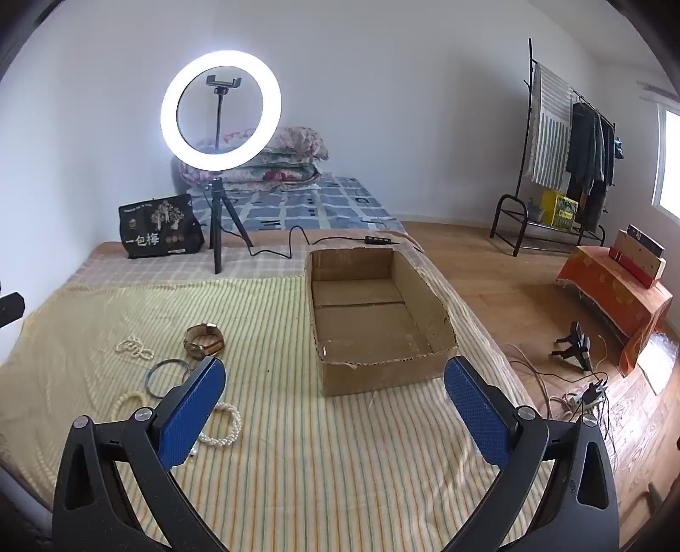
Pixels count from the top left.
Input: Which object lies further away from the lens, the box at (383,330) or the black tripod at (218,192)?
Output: That would be the black tripod.
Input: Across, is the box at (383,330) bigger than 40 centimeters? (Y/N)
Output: N.
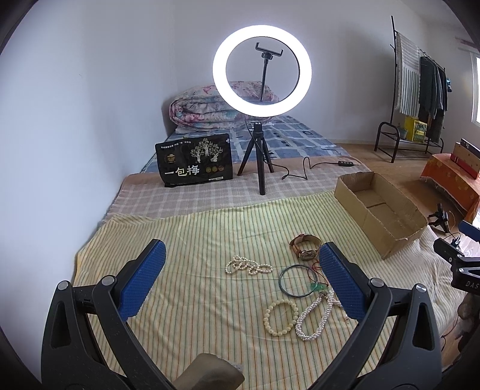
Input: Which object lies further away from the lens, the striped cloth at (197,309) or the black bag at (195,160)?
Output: That would be the black bag.
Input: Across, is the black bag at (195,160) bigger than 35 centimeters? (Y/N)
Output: N.
